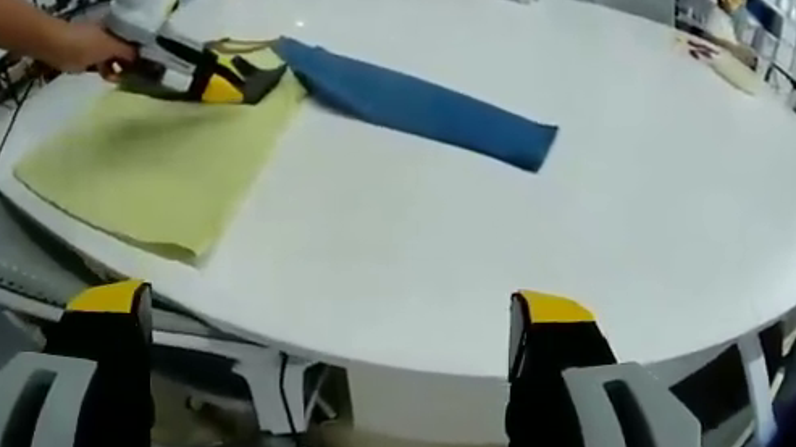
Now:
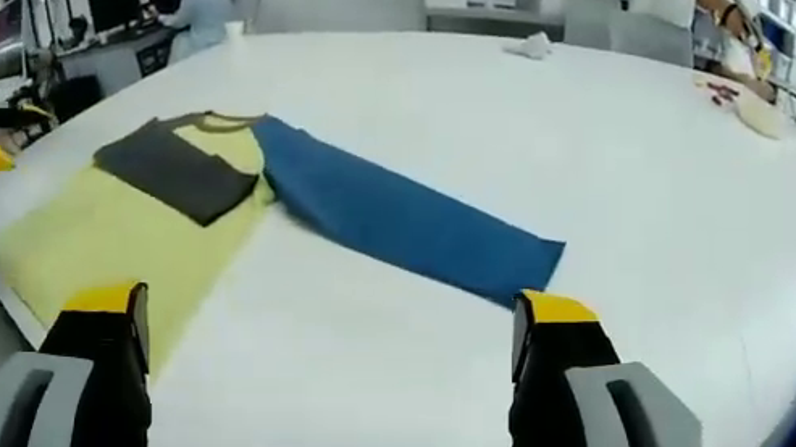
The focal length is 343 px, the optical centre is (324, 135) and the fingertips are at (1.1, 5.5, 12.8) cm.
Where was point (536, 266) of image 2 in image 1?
[535, 139]
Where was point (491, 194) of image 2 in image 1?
[493, 96]
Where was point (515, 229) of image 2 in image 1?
[515, 115]
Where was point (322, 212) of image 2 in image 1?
[356, 100]
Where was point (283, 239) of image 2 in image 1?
[319, 123]
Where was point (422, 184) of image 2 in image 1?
[433, 83]
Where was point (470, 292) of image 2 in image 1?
[484, 154]
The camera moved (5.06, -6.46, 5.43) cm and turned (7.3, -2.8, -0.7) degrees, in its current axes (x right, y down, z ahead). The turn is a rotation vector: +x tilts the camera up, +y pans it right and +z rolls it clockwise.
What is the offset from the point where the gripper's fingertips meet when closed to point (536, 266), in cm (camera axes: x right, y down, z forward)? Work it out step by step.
In image 1: (535, 139)
Lens distortion: too large to triangulate
Depth by eye: about 23.4 cm
Right of the camera: about 17.8 cm
Down from the camera: about 11.1 cm
Offset = (right, down, depth) - fingertips = (17.8, 11.1, 23.4) - (1.1, 5.5, 12.8) = (16.7, 5.6, 10.6) cm
Between the fingers? no
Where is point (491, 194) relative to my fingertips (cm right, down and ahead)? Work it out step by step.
In image 1: (493, 96)
Lens distortion: too large to triangulate
Depth by eye: about 32.9 cm
Right of the camera: about 17.7 cm
Down from the camera: about 6.2 cm
Offset = (right, down, depth) - fingertips = (17.7, 6.2, 32.9) - (1.1, 5.5, 12.8) = (16.6, 0.7, 20.1) cm
Between the fingers? no
